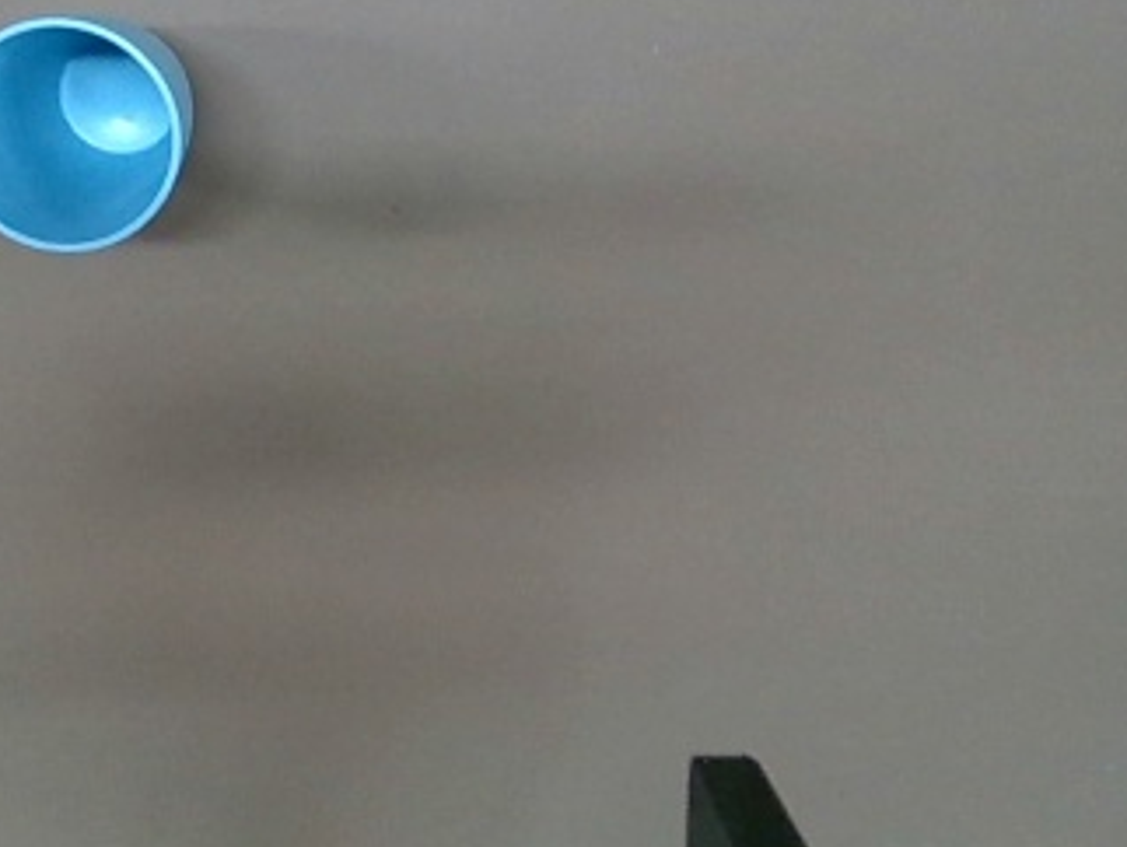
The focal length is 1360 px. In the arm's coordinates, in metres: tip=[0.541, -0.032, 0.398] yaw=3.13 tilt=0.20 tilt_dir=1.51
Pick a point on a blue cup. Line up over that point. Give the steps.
Blue cup: pixel (68, 117)
Where the gripper would land: (360, 141)
Error right in the image: about -0.116 m
Error up in the image: about 0.015 m
Image right, in the arm's axes = (cos(yaw), sin(yaw)) = (cos(3.13), sin(3.13)) = (-1.000, 0.012)
Image up, in the arm's axes = (-sin(yaw), cos(yaw)) = (-0.012, -1.000)
Move = error right * image right + error up * image up = -0.116 * (-1.000, 0.012) + 0.015 * (-0.012, -1.000) = (0.116, -0.016) m
Goal = tip + move = (0.541, -0.032) + (0.116, -0.016) = (0.657, -0.048) m
Length of the move = sqrt(0.116^2 + (-0.016)^2) = 0.117 m
Lined up to begin with (within 0.02 m)? 0.117 >= 0.02, so no
